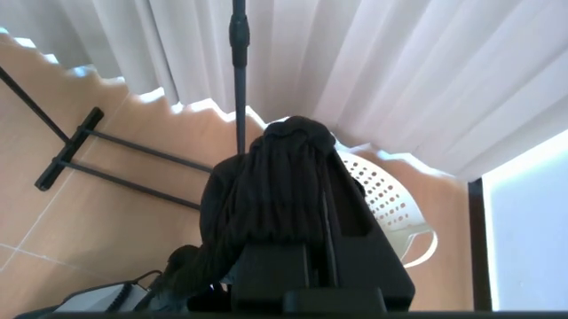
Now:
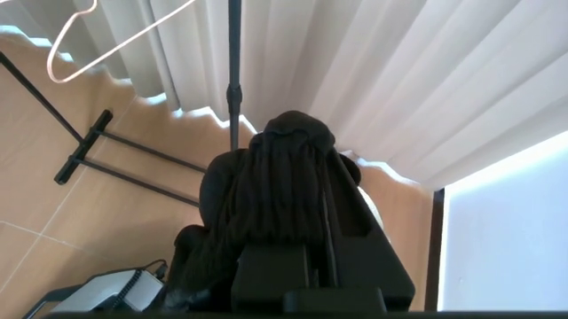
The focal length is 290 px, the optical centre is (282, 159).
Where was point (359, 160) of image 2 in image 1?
[380, 153]
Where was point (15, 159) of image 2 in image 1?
out of view
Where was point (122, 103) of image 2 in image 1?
[113, 101]
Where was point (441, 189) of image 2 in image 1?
[476, 179]
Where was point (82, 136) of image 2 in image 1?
[69, 136]
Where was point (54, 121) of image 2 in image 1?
[38, 122]
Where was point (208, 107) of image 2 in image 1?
[210, 99]
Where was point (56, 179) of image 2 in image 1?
[37, 184]
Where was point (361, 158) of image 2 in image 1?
[382, 150]
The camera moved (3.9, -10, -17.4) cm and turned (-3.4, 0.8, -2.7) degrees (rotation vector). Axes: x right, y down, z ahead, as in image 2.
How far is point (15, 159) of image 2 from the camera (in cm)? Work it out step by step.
In image 1: out of view, so can't triangulate
Depth by eye: about 129.3 cm
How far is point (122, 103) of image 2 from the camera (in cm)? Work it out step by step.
In image 1: (113, 101)
Lens distortion: small
Corrected for the turn = (113, 101) rotated by (3.4, -0.8, 2.7) degrees = (108, 74)
Parallax in y = 74 - 103 = -29 px
Pixels from centre = 74 - 159 = -85 px
Depth = (focal length * move down - pixels from centre * move ahead) / parallax = (290 * (-10) - (-85) * (-17.4)) / (-29) = (-2900 - 1479) / (-29) = -4379 / (-29) = 151.0 cm
